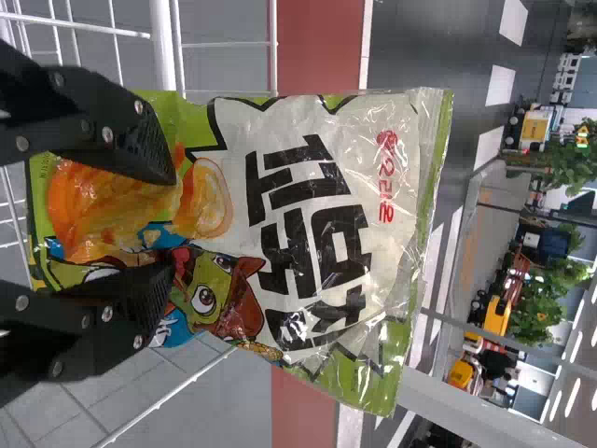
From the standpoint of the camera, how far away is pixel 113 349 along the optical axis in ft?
0.422

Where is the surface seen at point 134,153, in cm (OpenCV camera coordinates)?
(-6.5, -2.6, 14.1)

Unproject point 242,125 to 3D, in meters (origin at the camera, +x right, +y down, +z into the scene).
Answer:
(-0.029, -0.046, 0.175)

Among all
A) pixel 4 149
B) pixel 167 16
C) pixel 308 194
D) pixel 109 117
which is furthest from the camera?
pixel 167 16

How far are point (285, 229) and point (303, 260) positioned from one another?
17 mm

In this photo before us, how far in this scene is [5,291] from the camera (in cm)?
9.3

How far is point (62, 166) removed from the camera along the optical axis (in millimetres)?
179

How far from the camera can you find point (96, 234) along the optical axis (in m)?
0.181

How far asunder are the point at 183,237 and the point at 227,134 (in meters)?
0.054

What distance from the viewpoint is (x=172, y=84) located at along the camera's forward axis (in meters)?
0.250

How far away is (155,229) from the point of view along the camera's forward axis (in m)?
0.179

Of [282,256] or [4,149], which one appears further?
[282,256]

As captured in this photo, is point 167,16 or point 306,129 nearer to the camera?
point 306,129

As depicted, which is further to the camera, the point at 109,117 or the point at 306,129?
the point at 306,129

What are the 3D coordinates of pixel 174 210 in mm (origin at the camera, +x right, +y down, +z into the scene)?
(-62, -6, 180)

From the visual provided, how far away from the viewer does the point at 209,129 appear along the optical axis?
180mm

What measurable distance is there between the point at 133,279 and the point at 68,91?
0.072 meters

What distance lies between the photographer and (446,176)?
4134 millimetres

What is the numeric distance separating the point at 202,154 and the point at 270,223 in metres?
0.049

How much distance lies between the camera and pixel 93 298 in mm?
127

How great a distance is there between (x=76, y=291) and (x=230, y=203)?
2.85 inches

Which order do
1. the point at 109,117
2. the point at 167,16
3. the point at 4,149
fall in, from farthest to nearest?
1. the point at 167,16
2. the point at 109,117
3. the point at 4,149

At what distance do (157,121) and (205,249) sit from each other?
0.203ft
